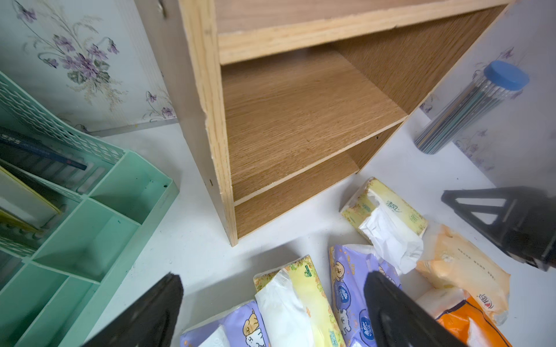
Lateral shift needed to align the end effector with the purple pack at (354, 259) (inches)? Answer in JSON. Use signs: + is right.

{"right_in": 4.9}

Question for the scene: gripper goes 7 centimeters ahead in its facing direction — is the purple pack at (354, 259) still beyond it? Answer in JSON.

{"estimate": true}

